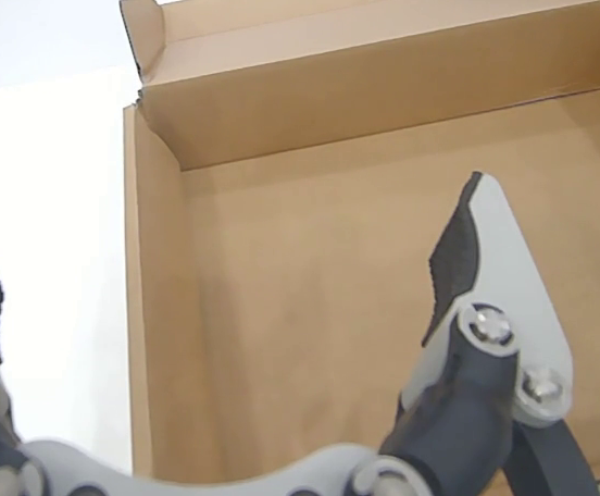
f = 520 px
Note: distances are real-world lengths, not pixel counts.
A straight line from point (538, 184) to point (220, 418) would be 0.22 m long.
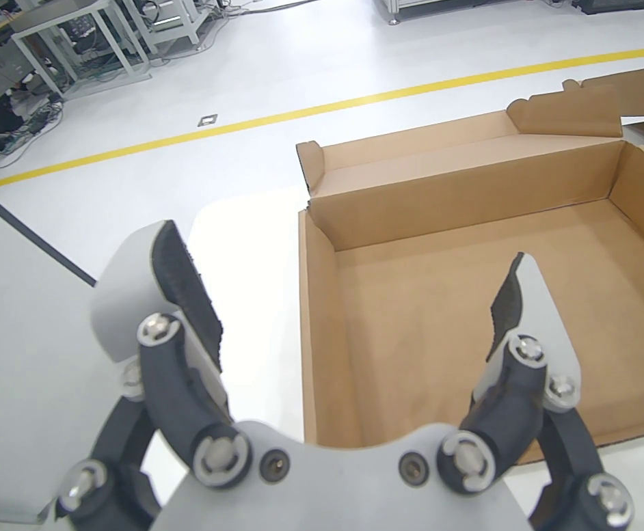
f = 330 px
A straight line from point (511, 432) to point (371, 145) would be 0.51 m long.
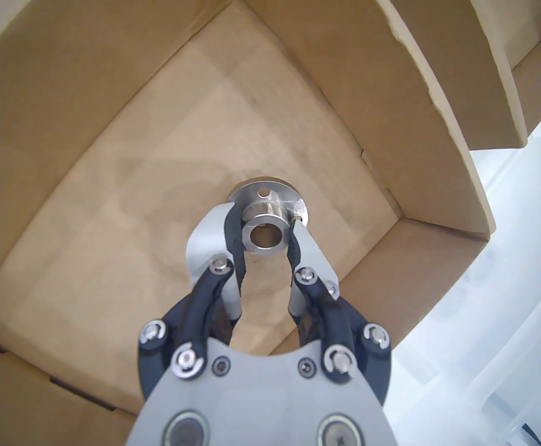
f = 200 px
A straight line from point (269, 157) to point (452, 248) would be 0.14 m long.
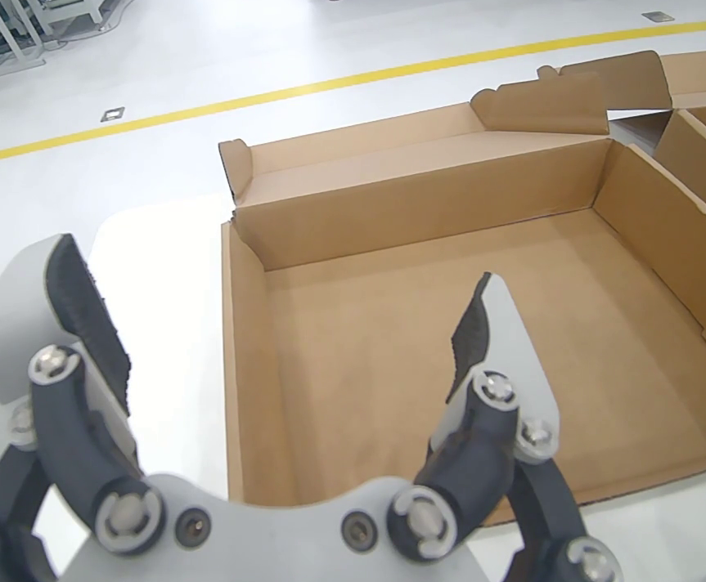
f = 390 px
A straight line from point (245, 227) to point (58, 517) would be 0.24 m long.
